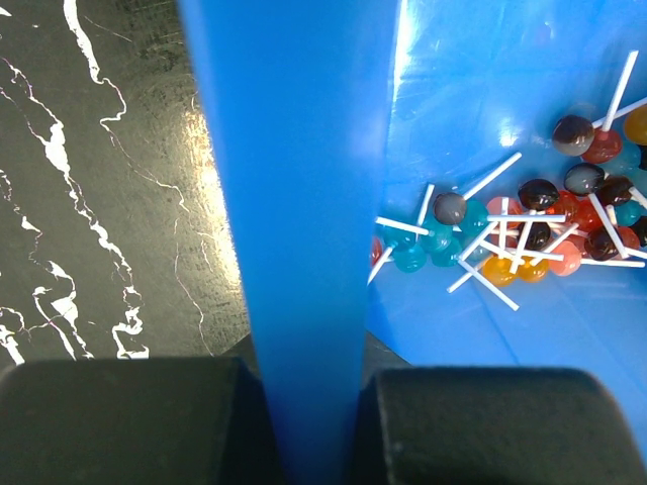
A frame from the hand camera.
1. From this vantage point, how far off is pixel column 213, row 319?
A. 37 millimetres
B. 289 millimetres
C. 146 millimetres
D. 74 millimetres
B
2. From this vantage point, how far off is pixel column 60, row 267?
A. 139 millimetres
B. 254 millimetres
B
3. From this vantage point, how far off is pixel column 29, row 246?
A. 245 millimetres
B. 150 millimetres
A
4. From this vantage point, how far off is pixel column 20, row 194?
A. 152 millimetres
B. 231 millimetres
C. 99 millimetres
B
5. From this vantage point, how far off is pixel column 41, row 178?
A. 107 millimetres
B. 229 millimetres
B
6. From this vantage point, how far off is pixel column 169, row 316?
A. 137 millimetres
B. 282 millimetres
B
